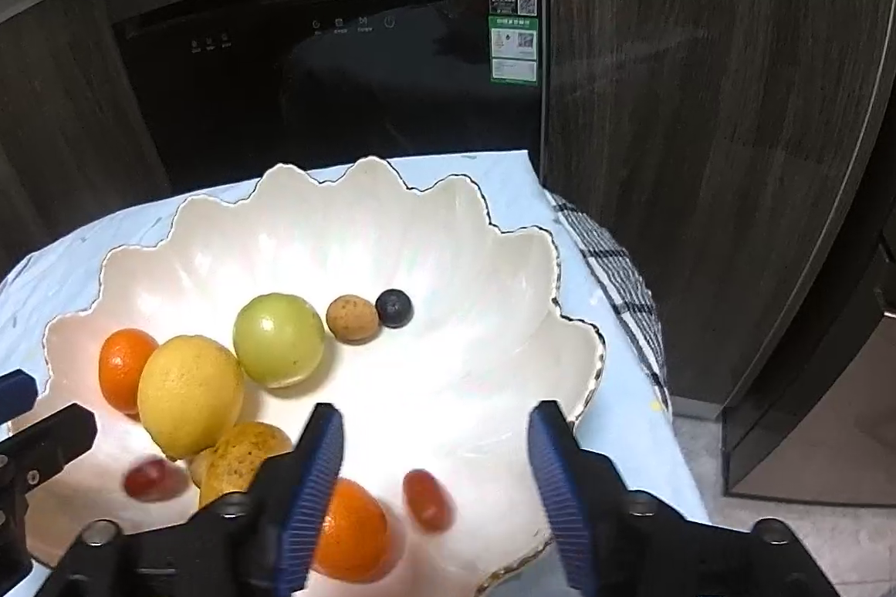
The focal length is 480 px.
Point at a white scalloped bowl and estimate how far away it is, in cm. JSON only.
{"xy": [505, 267], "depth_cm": 22.3}
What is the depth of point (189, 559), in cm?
6.1
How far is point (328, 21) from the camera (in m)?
0.413
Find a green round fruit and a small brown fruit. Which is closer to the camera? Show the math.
Green round fruit: at (278, 338), depth ~ 21.5 cm
Small brown fruit: at (353, 318), depth ~ 24.5 cm
Compare the depths: 21.5 < 24.5
Closer: green round fruit
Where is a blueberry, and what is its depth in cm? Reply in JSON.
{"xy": [393, 307], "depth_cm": 25.8}
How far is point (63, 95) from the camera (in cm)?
47.8
